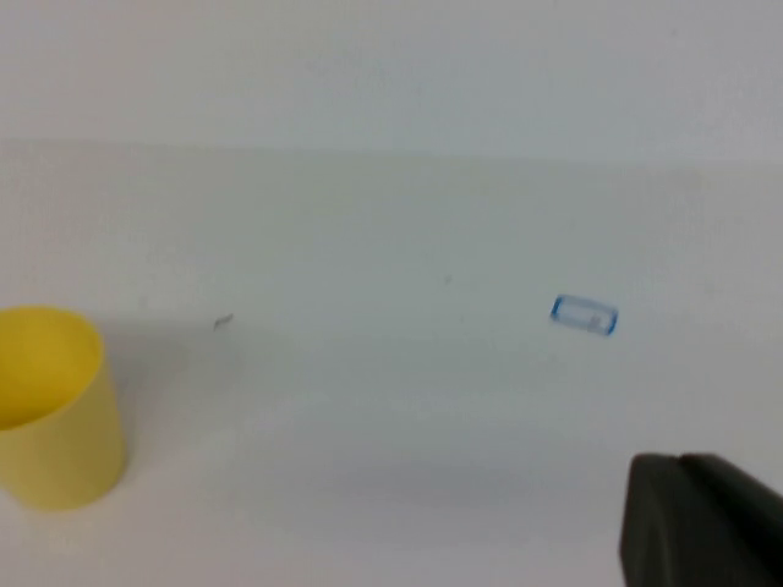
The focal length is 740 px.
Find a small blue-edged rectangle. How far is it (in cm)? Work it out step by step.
Position in the image: (584, 313)
Endpoints: (553, 306), (616, 323)
Size in the image = sqrt((616 - 553)**2 + (323 - 306)**2) = 65 px
True size ~ 4.0 cm
Depth = focal length * true size / size in the image = 740 * 4.0 / 65 = 45.5 cm
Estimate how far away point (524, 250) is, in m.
0.518
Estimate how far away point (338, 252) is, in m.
0.510
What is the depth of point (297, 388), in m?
0.424
